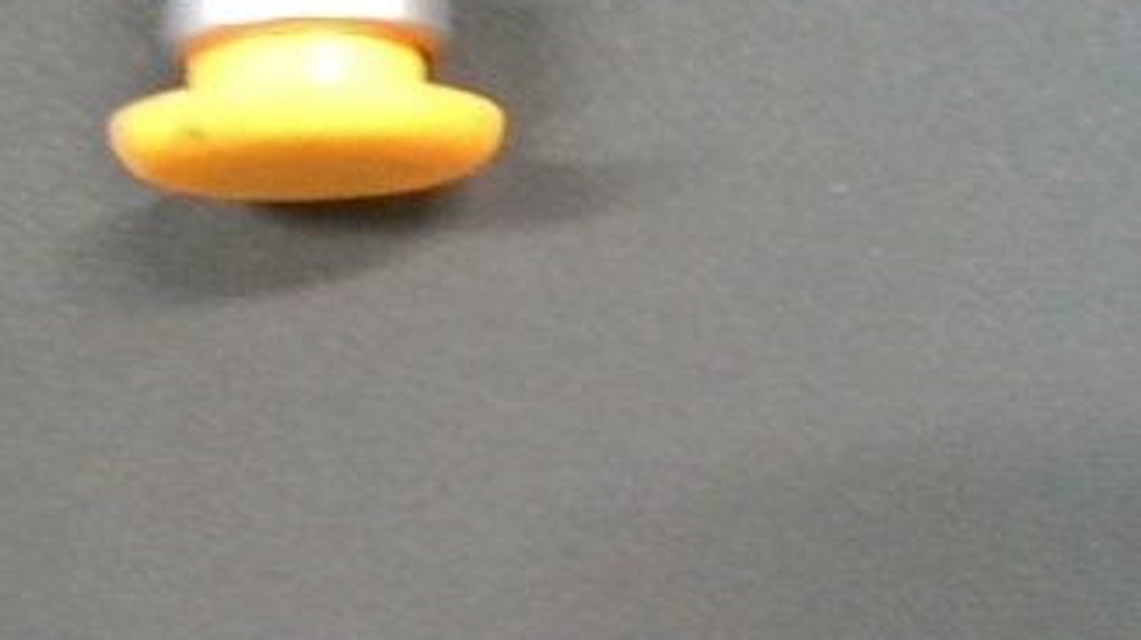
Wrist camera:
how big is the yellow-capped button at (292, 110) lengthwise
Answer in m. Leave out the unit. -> 0.036
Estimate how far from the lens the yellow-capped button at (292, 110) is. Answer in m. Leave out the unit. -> 0.124
